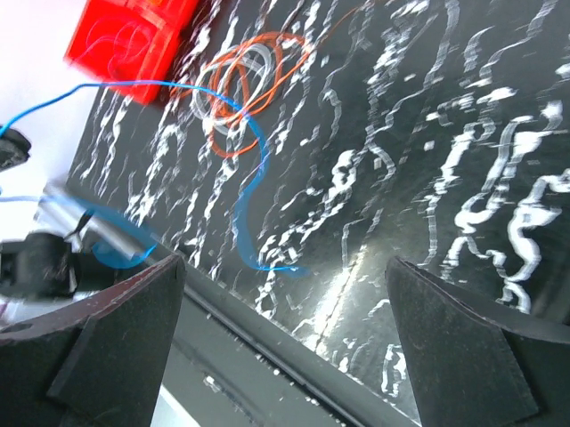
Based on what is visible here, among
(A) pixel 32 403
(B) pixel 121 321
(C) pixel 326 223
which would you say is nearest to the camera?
(A) pixel 32 403

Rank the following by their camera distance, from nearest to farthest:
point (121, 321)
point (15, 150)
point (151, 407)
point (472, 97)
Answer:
point (121, 321) < point (151, 407) < point (15, 150) < point (472, 97)

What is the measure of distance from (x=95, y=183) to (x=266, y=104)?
369 millimetres

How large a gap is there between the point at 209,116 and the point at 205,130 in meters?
0.02

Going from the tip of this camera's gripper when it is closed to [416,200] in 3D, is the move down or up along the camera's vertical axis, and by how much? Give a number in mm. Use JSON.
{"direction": "up", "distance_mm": 35}

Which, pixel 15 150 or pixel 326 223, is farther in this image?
pixel 326 223

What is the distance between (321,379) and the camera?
1.155ft

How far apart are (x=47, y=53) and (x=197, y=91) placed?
0.35 m

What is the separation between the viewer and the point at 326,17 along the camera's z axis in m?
0.40

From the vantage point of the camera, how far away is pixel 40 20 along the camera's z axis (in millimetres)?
597

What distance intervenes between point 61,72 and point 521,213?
0.77 m

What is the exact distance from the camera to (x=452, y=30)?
32.5cm

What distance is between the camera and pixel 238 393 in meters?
0.39

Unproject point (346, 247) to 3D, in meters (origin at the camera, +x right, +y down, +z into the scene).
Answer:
(0.058, 0.031, 0.352)

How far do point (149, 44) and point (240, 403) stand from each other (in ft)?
1.84

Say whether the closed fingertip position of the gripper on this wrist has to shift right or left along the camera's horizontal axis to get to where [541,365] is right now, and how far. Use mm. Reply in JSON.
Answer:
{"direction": "right", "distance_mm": 44}

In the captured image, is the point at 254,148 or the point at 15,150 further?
the point at 254,148

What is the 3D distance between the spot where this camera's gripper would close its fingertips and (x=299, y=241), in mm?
232

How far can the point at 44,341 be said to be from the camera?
0.06 meters

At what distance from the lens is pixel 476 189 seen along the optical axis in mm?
297

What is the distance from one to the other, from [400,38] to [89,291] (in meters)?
0.51

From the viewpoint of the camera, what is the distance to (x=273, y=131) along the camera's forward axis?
1.376 feet

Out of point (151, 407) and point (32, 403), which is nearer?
point (32, 403)

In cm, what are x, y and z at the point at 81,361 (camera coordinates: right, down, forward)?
(-4.5, 3.1, 7.5)

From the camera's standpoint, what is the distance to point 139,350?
103 mm

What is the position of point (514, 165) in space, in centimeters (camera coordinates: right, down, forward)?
(18.6, -4.3, 28.5)

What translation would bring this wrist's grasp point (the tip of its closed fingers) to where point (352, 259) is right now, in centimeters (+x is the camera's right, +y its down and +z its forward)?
(6.5, 2.2, 19.8)
